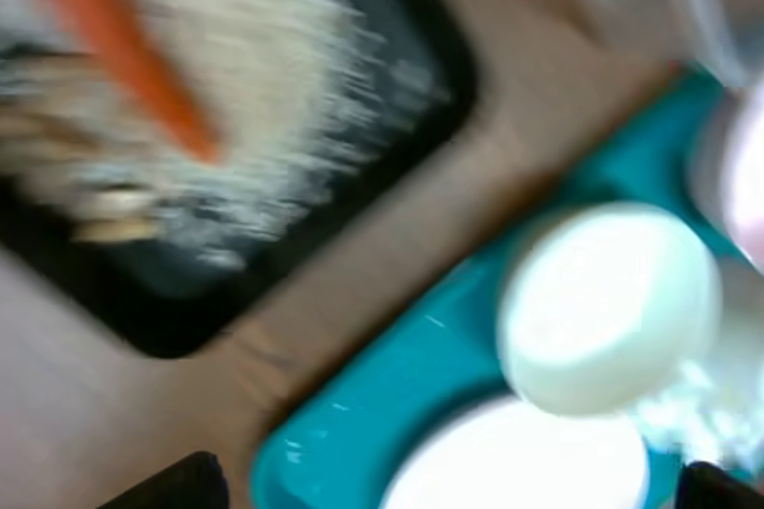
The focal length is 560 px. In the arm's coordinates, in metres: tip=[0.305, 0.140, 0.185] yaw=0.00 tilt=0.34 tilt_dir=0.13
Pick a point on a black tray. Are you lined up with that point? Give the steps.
Black tray: at (165, 300)
Where the gripper would land: (321, 205)
Offset right in the picture ≈ -0.073 m
Offset up in the picture ≈ -0.040 m
Picture right, in the arm's axes = (cos(yaw), sin(yaw)) = (cos(0.00), sin(0.00)) = (1.000, 0.000)
Picture up, in the arm's axes = (-sin(yaw), cos(yaw)) = (0.000, 1.000)
Move = offset right × picture right + offset up × picture up = -0.073 × (1.000, 0.000) + (-0.040) × (0.000, 1.000) = (-0.073, -0.040) m
Goal = tip + move = (0.305, 0.140) + (-0.073, -0.040) = (0.232, 0.100) m
Distance to move = √((-0.073)² + (-0.040)²) = 0.083 m
Lined up (within 0.02 m)? 0.083 ≥ 0.02, so no
